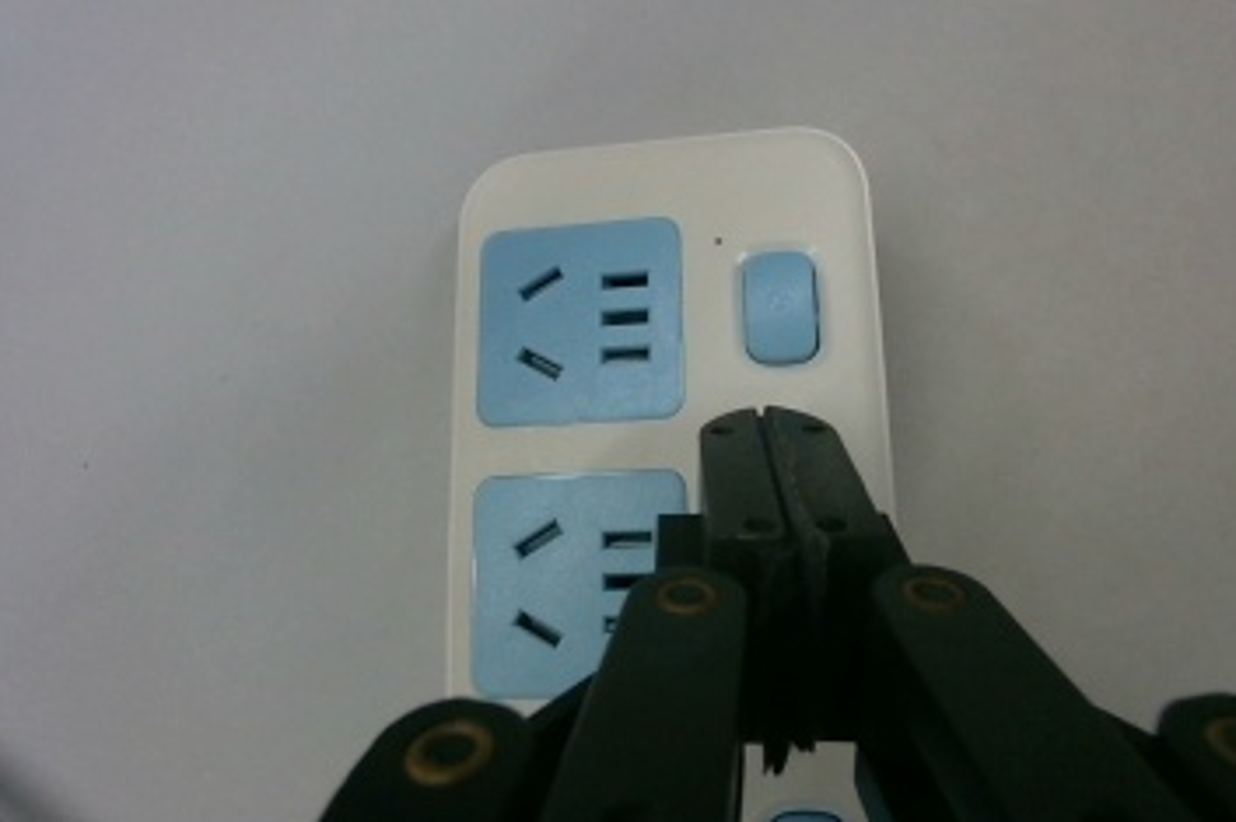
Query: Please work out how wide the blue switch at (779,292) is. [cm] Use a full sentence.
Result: The span of the blue switch at (779,292) from edge to edge is 1.2 centimeters.
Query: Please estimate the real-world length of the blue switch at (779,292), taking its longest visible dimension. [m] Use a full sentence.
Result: Based on the photo, the length of the blue switch at (779,292) is estimated at 0.019 meters.
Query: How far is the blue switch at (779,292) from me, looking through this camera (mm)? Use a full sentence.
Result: From where the picture was taken, the blue switch at (779,292) is about 124 millimeters away.
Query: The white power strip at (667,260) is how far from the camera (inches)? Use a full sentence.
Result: The white power strip at (667,260) has a depth from the camera of 5.0 inches.
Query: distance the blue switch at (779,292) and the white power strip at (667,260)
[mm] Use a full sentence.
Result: Going straight from the blue switch at (779,292) to the white power strip at (667,260) covers 20 millimeters.
